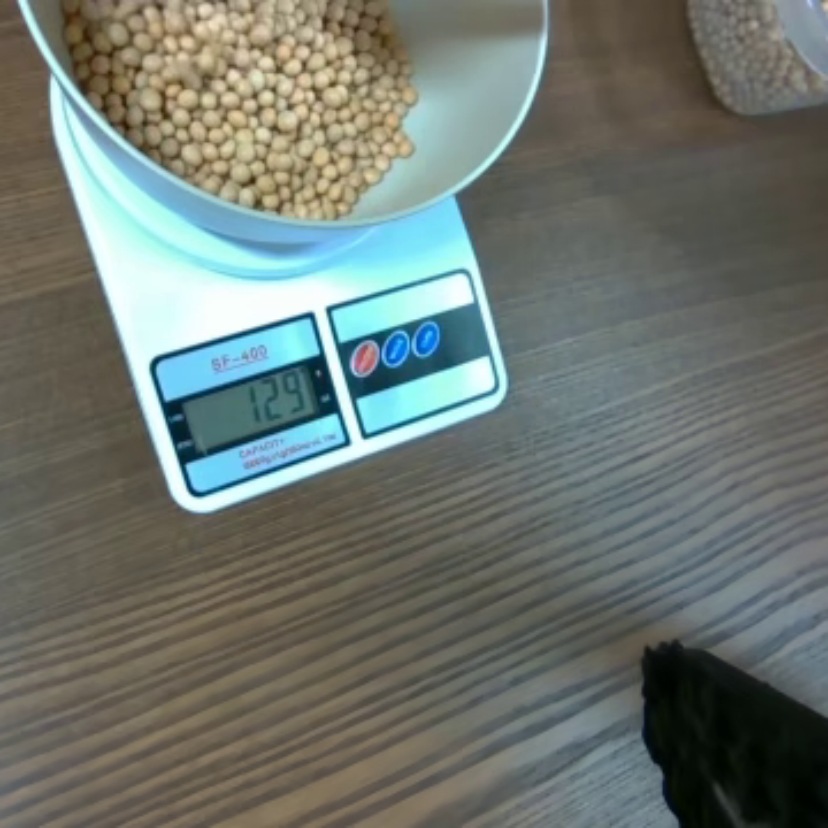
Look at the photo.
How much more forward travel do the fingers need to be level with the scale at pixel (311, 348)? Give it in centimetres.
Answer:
20.8 cm
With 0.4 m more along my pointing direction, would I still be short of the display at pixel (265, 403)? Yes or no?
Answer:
No
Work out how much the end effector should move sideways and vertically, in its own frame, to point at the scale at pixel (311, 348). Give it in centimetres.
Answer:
Left: 0.3 cm; down: 3.5 cm
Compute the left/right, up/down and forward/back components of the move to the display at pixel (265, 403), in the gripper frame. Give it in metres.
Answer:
Left: 0.021 m; down: 0.052 m; forward: 0.194 m
